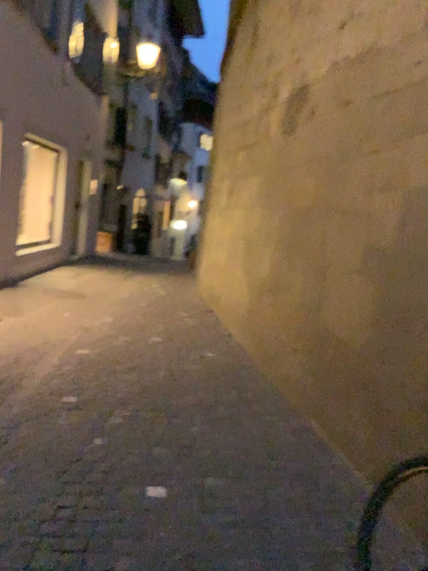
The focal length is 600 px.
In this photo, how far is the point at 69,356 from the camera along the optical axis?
16.2ft

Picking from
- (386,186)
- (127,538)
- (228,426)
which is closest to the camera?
(127,538)

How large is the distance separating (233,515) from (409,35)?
2518mm

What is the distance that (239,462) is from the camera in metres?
3.16

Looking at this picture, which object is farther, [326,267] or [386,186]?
[326,267]

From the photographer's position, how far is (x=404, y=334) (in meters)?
2.73

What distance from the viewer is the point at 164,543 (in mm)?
2375

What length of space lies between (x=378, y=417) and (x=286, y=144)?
2.68 metres

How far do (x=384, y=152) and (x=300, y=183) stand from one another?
126 centimetres

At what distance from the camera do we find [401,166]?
295 cm

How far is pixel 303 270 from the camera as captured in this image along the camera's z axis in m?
4.08

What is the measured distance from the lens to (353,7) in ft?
12.7

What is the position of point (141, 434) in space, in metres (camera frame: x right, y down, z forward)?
(-0.41, 0.86, 3.45)

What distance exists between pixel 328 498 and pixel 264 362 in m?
1.94

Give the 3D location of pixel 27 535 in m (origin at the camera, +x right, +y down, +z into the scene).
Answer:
(-0.74, 0.99, 2.38)

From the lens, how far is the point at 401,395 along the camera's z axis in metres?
2.69

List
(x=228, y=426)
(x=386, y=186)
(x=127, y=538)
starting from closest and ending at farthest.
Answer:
(x=127, y=538)
(x=386, y=186)
(x=228, y=426)

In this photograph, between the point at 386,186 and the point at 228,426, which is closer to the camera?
the point at 386,186

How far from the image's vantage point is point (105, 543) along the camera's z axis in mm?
2347

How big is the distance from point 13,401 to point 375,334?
7.59 feet

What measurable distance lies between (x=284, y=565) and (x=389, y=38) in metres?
2.72

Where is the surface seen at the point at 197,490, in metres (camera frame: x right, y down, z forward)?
(-0.08, 0.97, 2.83)
